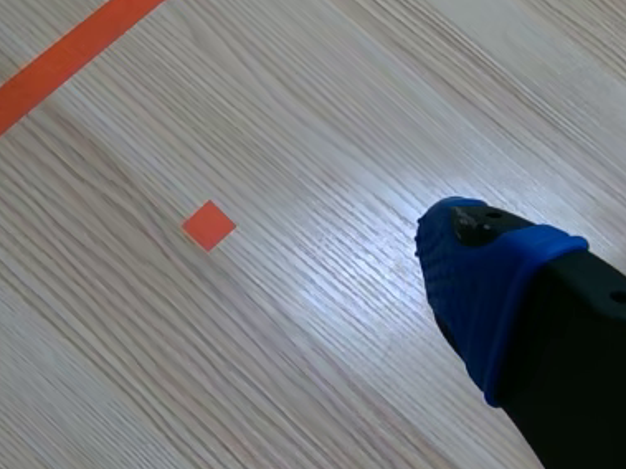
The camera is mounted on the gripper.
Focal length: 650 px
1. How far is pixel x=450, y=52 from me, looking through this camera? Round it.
That's 39cm.
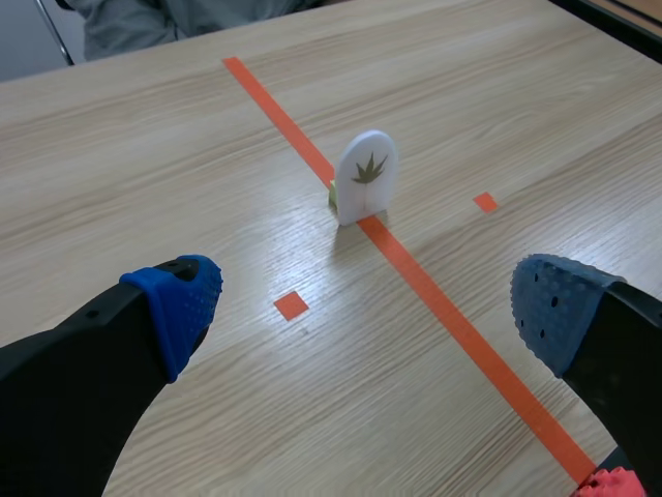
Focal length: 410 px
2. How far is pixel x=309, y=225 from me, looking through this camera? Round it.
That's 36cm.
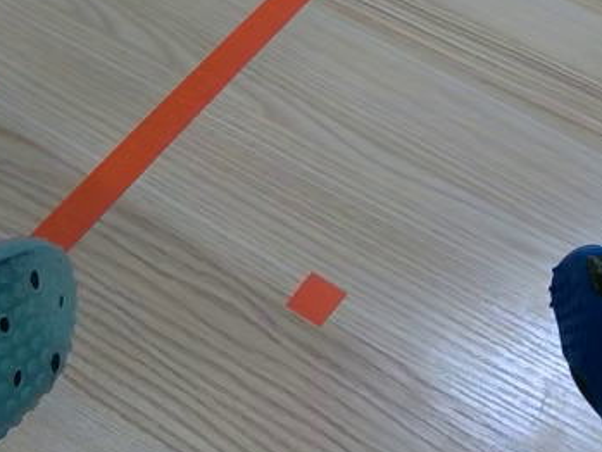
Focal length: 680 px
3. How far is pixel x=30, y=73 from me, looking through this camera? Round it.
That's 37cm.
